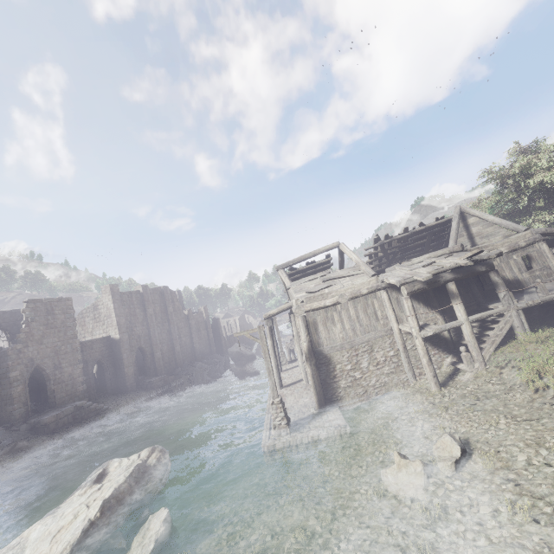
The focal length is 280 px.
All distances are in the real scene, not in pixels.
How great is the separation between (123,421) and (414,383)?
22806mm

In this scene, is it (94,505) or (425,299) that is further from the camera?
(425,299)

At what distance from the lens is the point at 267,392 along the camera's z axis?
24.3 m

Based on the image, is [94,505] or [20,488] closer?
[94,505]

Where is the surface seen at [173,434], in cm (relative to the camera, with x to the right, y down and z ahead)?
(-707, 1074, 1894)

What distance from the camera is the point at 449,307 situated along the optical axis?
50.6 ft

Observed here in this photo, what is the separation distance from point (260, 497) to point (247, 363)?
32.0m

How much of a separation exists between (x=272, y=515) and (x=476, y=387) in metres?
9.69

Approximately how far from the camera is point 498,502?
6277 millimetres

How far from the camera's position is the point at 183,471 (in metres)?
13.5

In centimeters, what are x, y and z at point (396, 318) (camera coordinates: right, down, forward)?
(666, 233, 1538)

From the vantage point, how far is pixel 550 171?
1741 cm

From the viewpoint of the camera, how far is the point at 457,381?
43.0ft

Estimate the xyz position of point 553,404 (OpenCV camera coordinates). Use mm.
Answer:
(8729, 4030, 8742)

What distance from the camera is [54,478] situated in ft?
50.0

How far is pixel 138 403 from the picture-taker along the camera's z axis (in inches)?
1089

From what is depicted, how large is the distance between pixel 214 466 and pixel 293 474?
15.3ft

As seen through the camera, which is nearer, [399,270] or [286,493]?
[286,493]

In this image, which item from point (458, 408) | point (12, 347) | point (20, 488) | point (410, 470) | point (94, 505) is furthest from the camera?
point (12, 347)

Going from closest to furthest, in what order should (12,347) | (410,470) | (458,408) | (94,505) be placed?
(410,470)
(94,505)
(458,408)
(12,347)

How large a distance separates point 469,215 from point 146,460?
2445 cm

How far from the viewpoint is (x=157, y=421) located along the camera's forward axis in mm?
22250

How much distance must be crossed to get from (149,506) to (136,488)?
0.80 meters
